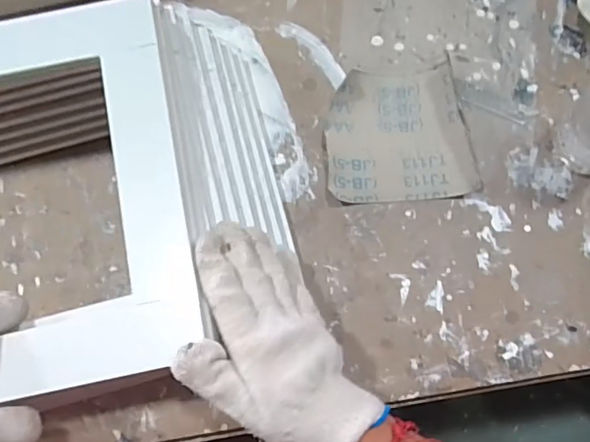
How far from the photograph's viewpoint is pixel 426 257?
423 mm

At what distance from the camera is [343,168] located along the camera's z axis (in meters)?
0.447

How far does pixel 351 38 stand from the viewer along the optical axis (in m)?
0.487

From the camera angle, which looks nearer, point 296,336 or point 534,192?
point 296,336

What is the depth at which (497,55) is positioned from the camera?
18.33 inches

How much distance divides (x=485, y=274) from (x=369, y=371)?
0.127 m

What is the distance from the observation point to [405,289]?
1.370 feet

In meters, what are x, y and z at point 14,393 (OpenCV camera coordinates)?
(-0.170, 0.108, 0.329)

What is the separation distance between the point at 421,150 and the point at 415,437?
24.5cm

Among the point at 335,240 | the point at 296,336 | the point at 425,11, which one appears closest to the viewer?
the point at 296,336

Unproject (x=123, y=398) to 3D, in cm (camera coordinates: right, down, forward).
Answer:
(-13.7, 14.6, 42.3)

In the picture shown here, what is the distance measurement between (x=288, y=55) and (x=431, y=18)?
0.449ft

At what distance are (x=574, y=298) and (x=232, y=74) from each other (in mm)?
346

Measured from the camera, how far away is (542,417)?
1.086 metres

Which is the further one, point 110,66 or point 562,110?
point 562,110

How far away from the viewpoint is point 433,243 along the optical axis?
0.425m

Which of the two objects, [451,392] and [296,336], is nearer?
[296,336]

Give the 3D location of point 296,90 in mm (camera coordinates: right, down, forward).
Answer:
(5, -116, 478)

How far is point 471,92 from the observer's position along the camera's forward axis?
459 millimetres

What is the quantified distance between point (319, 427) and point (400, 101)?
29.4 centimetres

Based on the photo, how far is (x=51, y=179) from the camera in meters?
0.487

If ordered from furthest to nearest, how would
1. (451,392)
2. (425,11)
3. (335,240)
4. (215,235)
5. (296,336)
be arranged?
(425,11), (335,240), (451,392), (215,235), (296,336)

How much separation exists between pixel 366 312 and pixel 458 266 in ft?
0.287
